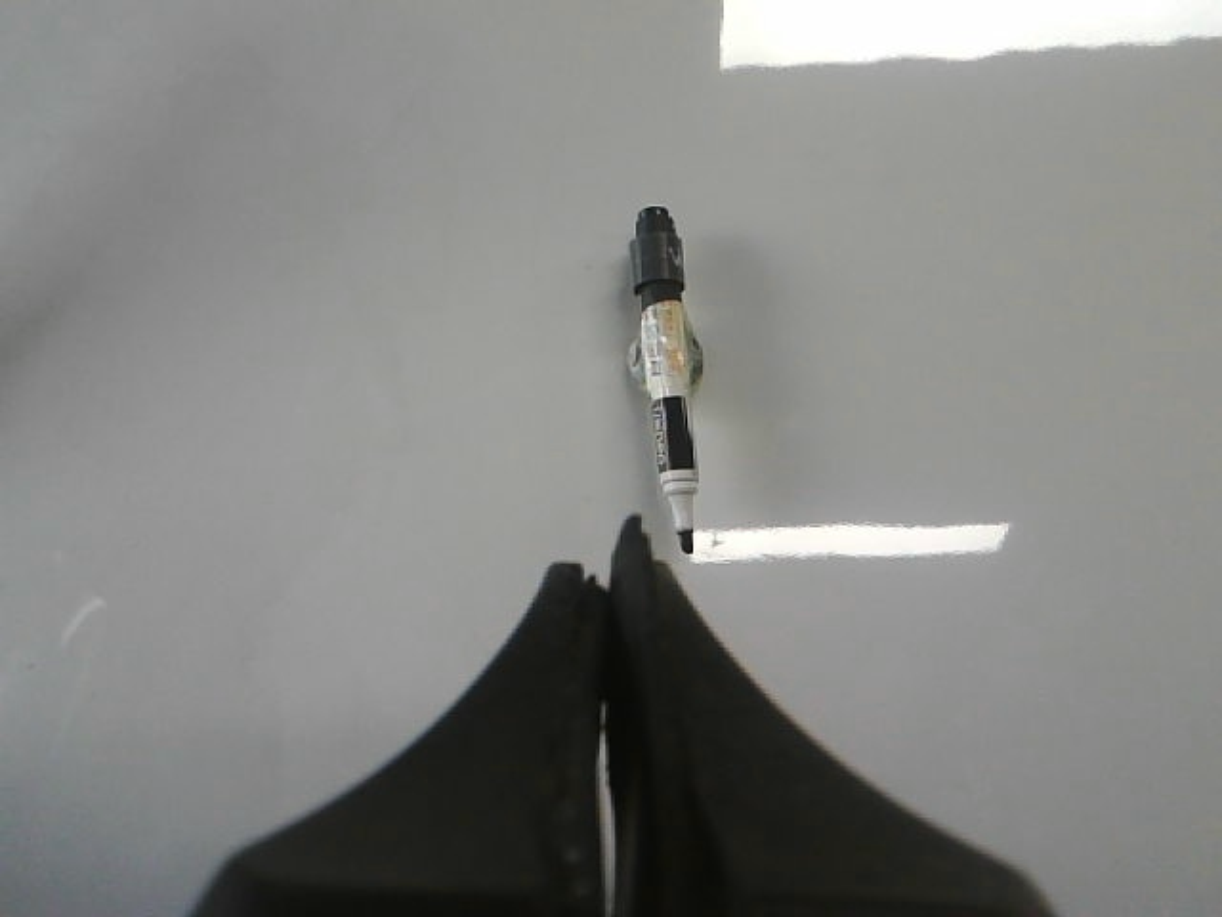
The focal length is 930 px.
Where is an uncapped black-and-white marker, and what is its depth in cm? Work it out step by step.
Position in the image: (665, 394)
Edges: (666, 209), (666, 497)
Span in the image = 497 − 209 = 288 px
Real span ≈ 11.3 cm
Distance = focal length × real span / span in the image = 930 × 11.3 / 288 = 36.5 cm
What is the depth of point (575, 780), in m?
0.07
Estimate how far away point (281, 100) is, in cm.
40.7
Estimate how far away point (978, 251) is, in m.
0.39
